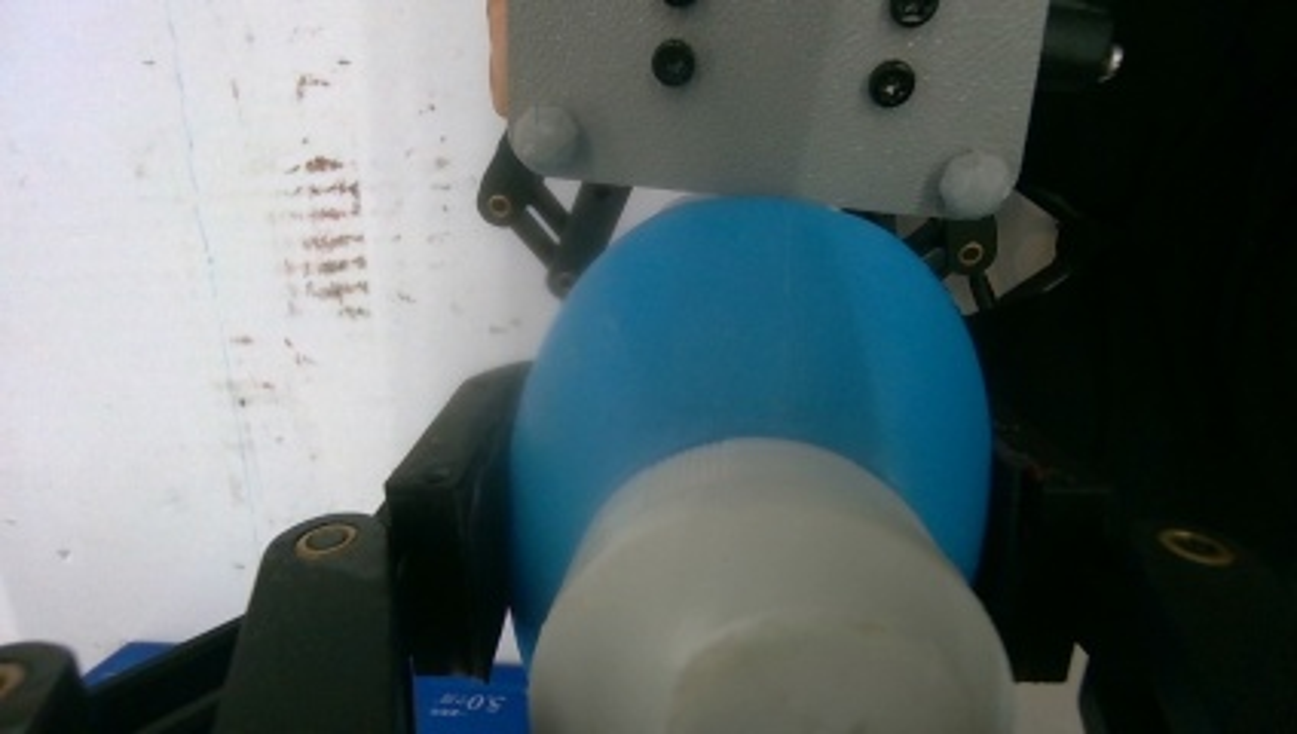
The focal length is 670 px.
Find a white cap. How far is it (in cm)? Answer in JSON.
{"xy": [769, 610], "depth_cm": 4.8}
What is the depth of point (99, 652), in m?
0.360
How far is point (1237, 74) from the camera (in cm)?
38.2
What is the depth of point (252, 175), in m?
0.306
